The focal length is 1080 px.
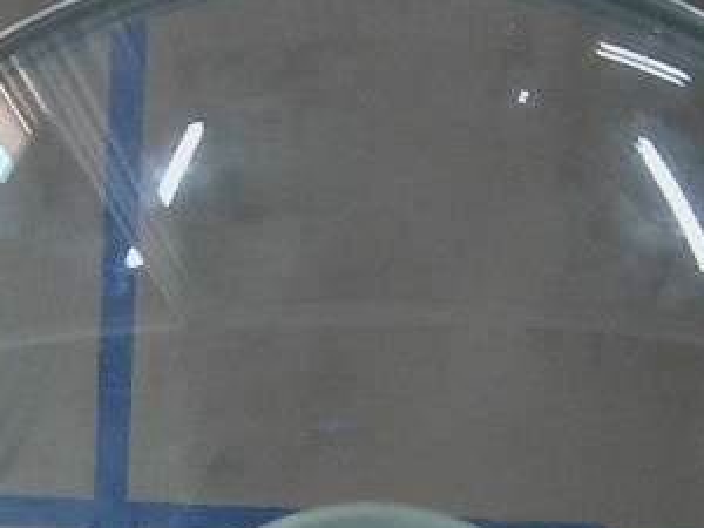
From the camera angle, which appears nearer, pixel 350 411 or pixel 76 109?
pixel 76 109

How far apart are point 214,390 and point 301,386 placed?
0.026 metres

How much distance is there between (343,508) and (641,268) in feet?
0.564

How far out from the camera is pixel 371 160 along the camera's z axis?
0.892 ft

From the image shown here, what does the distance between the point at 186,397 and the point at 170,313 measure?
0.029 meters

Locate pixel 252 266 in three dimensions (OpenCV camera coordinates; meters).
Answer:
(-0.027, 0.001, 0.296)

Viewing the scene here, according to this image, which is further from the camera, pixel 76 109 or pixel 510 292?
pixel 510 292

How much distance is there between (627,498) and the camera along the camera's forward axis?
0.340m

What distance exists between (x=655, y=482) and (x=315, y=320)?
120 millimetres

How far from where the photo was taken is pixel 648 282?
1.031ft

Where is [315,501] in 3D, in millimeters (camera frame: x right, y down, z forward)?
(-11, 72, 327)

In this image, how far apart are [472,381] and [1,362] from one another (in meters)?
0.137

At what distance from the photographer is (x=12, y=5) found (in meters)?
0.299

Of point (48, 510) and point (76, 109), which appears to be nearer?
point (76, 109)

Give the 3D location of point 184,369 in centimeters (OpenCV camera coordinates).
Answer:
(-4.9, 3.1, 31.2)

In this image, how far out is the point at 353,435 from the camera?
325 mm

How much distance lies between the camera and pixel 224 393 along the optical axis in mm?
316

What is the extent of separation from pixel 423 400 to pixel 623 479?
69 millimetres

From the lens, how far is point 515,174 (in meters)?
0.277

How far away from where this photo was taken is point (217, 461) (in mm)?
321

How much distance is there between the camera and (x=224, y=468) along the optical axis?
0.322 meters
